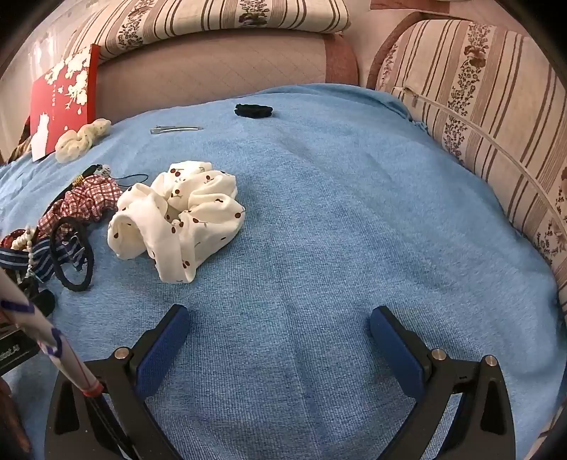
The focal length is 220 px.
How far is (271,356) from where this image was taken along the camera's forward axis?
90 millimetres

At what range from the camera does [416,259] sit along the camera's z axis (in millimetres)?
125

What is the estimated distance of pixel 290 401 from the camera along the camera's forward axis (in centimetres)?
7.6

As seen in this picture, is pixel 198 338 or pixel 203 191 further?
pixel 203 191

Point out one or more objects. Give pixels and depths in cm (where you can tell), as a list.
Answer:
- white cherry-print scrunchie (177,223): 10.3 cm
- blue cloth (354,219): 14.3 cm
- small black tie (253,110)

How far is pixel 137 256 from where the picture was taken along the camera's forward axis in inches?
4.78

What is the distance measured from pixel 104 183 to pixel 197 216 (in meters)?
0.115

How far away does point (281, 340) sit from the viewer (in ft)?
0.310

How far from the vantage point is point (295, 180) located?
0.546 ft

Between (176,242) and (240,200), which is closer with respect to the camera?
(176,242)

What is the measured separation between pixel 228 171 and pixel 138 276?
112 millimetres

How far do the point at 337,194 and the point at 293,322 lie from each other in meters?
0.102

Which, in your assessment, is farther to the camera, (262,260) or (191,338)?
(262,260)

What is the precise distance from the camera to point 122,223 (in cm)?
9.7

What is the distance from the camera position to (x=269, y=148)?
0.653 ft

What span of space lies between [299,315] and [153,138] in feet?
0.928

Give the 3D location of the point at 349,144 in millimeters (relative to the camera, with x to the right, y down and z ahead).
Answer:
(80, -114, 222)

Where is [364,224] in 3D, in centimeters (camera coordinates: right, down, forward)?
(5.7, -1.4, 14.1)
